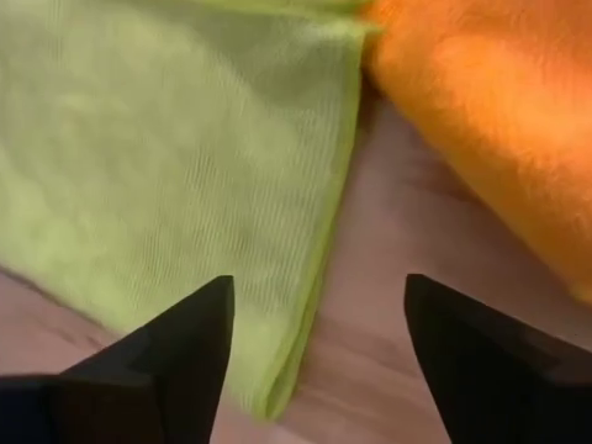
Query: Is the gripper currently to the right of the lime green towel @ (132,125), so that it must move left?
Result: yes
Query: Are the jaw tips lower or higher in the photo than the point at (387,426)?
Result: higher
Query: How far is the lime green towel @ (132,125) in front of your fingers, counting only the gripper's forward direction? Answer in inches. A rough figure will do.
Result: 3 in
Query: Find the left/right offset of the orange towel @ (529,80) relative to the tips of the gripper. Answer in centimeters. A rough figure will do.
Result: 4 cm to the right
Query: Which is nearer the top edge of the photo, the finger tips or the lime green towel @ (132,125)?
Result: the lime green towel @ (132,125)
